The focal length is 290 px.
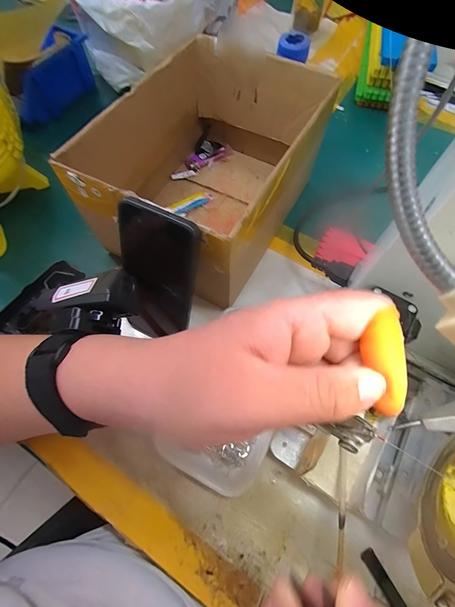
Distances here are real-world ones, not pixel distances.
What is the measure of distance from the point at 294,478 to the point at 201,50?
1.644 feet

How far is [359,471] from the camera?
265 millimetres

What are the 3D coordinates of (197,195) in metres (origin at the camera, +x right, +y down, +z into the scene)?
(-0.044, -0.159, 0.429)

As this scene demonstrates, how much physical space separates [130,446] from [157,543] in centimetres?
8.7

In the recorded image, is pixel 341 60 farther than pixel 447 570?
Yes

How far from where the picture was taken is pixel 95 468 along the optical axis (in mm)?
289

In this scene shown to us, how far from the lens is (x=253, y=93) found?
383 millimetres

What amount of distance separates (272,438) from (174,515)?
0.383 feet

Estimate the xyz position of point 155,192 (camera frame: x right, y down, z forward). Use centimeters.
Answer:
(-10.9, -16.7, 43.7)

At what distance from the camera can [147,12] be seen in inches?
16.56

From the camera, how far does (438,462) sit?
0.20 metres

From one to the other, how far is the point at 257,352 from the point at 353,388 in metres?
0.04

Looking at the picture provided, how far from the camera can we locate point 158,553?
26.5 cm

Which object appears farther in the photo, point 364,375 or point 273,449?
point 273,449

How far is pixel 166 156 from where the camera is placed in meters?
0.41

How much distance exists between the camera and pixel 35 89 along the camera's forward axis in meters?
0.47

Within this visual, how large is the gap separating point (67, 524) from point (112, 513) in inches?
5.15

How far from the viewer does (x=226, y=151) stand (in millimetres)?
471

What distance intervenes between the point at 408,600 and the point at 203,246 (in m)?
0.35

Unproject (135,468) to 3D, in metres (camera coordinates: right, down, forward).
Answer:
(-0.092, 0.164, 0.289)

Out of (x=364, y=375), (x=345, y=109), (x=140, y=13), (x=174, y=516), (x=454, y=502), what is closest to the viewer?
(x=364, y=375)

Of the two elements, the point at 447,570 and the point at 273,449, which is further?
the point at 273,449

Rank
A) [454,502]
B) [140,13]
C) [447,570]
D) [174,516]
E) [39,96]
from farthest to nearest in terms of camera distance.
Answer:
1. [39,96]
2. [140,13]
3. [174,516]
4. [454,502]
5. [447,570]
